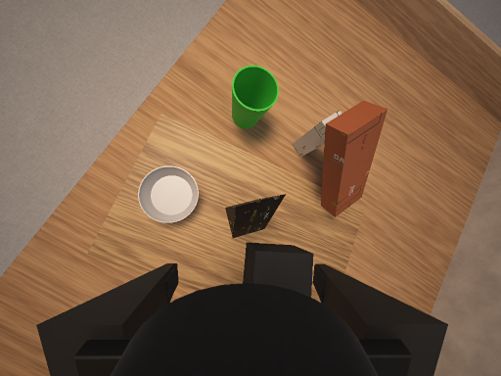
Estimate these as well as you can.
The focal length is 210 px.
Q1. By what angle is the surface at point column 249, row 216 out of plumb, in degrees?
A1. 21

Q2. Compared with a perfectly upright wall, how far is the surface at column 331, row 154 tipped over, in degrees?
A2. 0

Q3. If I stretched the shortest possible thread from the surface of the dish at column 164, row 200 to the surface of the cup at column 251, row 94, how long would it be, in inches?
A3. 5.7

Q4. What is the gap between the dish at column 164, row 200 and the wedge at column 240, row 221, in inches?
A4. 2.2

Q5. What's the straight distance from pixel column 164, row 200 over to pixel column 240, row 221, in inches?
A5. 6.8

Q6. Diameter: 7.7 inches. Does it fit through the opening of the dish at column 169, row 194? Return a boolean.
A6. False

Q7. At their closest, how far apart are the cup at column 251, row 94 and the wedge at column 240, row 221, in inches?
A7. 5.7

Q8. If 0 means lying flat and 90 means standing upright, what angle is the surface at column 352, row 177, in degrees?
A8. 48

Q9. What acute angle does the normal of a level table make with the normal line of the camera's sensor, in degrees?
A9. 13

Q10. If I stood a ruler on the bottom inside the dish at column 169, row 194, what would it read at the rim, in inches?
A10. 1.2

